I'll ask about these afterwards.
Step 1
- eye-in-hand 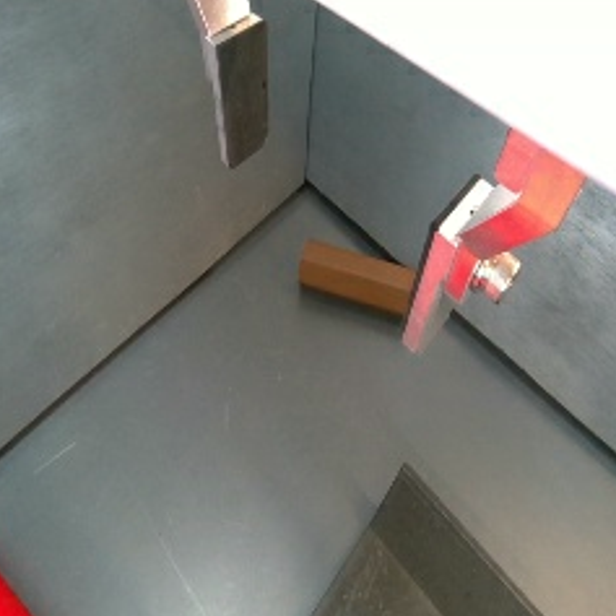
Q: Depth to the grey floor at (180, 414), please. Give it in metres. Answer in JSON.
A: {"answer_m": 0.302}
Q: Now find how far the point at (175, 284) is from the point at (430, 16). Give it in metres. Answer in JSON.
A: {"answer_m": 0.301}
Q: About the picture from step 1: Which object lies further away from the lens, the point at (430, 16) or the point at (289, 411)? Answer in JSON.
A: {"answer": "point at (289, 411)"}
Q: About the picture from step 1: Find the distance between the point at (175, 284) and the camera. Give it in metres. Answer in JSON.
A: {"answer_m": 0.341}
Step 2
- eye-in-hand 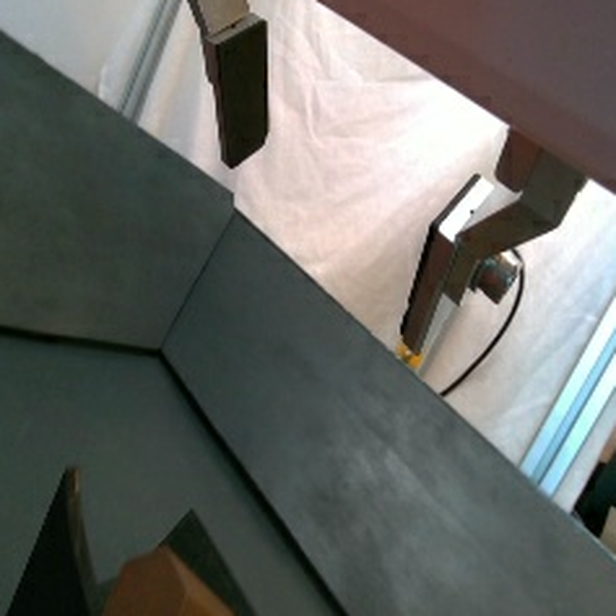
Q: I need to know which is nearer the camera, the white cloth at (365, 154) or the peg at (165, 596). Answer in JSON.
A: {"answer": "peg"}
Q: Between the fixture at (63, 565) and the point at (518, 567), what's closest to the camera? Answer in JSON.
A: {"answer": "fixture at (63, 565)"}
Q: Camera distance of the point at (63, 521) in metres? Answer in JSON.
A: {"answer_m": 0.169}
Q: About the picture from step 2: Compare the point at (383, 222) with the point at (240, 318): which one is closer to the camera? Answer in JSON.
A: {"answer": "point at (240, 318)"}
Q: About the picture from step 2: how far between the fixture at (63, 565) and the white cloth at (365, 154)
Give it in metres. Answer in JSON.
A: {"answer_m": 0.579}
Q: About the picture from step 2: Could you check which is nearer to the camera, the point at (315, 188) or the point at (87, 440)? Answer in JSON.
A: {"answer": "point at (87, 440)"}
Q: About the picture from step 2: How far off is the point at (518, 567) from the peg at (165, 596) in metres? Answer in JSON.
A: {"answer_m": 0.330}
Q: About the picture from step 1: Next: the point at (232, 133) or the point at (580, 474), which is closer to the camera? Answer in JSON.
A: {"answer": "point at (232, 133)"}
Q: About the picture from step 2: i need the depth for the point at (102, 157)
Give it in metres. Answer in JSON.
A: {"answer_m": 0.433}
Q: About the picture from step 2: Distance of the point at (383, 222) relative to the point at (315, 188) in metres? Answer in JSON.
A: {"answer_m": 0.126}
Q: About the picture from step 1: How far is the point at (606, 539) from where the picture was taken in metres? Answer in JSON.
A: {"answer_m": 0.271}
